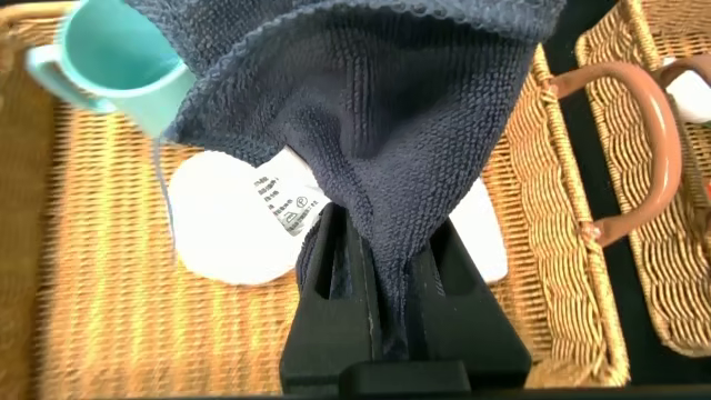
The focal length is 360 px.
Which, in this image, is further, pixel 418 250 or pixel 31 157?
pixel 31 157

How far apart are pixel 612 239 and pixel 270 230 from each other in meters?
0.22

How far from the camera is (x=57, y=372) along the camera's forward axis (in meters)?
0.25

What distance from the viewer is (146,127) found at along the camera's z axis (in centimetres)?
24.2

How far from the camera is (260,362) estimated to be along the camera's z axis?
25.7cm

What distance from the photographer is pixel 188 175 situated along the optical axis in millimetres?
252

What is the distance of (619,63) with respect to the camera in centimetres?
21.0

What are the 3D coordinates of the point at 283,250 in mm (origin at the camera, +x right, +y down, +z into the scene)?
(-45, 36, 250)

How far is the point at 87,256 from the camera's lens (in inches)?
10.56

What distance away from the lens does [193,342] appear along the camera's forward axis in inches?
10.16

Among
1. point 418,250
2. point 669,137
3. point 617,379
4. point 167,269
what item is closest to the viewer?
point 418,250

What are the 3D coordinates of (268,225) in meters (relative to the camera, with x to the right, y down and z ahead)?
(-0.056, 0.018, 0.251)

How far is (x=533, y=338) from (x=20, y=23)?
1.453 feet

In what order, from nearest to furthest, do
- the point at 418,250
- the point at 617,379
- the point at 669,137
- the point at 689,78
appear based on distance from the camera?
the point at 418,250 < the point at 669,137 < the point at 617,379 < the point at 689,78

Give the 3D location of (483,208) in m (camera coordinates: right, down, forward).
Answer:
(0.102, 0.007, 0.270)

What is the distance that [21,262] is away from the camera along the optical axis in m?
0.25

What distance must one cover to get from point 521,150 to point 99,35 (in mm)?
313

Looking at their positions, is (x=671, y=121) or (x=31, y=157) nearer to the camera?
(x=671, y=121)

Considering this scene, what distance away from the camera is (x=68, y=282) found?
0.861ft

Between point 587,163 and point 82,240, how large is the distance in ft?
1.38

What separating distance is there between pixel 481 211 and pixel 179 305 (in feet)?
0.77

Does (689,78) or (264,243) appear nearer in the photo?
(264,243)

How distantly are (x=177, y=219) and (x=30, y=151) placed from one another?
0.13 m
